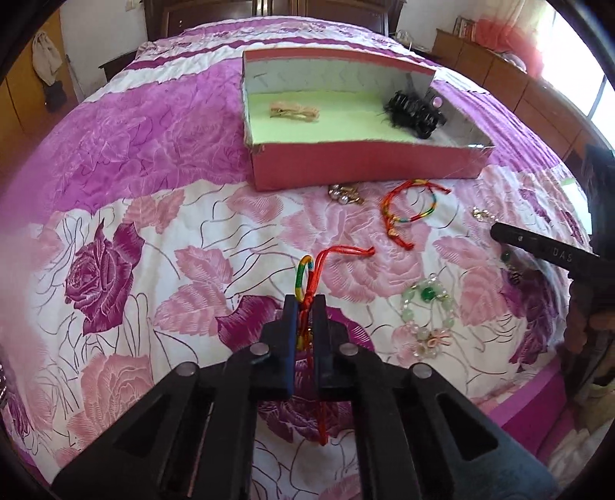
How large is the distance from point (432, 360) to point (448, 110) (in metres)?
0.33

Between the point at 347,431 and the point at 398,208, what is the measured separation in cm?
17.0

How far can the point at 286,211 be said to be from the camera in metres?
0.17

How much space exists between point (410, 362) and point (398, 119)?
0.926ft

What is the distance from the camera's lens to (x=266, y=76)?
0.23 metres

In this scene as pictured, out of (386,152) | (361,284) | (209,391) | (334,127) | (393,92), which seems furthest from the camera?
(393,92)

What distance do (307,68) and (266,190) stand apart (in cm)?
18.2

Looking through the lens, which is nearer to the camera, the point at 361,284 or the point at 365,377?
the point at 365,377

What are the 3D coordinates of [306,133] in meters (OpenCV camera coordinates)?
(0.003, -0.123, 0.239)

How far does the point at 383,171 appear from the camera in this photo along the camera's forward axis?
19.1cm

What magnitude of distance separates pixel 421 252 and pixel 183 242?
17.5cm

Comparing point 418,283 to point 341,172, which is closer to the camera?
point 418,283

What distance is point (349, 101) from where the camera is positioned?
277mm

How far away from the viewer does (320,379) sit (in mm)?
69

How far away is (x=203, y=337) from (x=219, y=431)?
0.254ft

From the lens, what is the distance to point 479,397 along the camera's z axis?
0.10 metres

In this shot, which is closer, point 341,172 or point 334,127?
point 341,172

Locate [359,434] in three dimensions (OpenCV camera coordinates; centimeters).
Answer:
(1.6, 5.2, 4.9)

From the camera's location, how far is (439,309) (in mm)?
141

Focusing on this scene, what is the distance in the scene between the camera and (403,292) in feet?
0.48

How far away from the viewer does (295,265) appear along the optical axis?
5.90 inches

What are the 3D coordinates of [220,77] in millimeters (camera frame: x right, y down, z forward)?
(-144, -291, 314)

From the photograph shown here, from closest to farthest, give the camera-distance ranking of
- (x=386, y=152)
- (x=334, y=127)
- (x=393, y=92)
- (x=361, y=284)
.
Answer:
(x=361, y=284)
(x=386, y=152)
(x=334, y=127)
(x=393, y=92)
